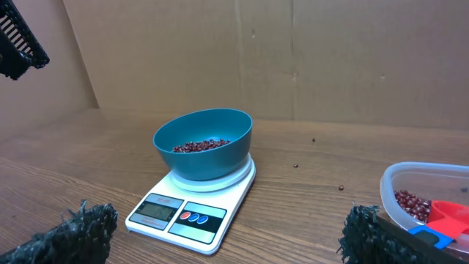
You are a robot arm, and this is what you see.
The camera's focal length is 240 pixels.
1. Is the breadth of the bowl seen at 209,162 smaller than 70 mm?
No.
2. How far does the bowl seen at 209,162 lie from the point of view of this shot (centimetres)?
Approx. 34.0 cm.
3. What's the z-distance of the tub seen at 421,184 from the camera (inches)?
Approx. 11.3 in.
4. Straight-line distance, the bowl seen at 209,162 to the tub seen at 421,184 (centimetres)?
Approx. 26.9 cm.
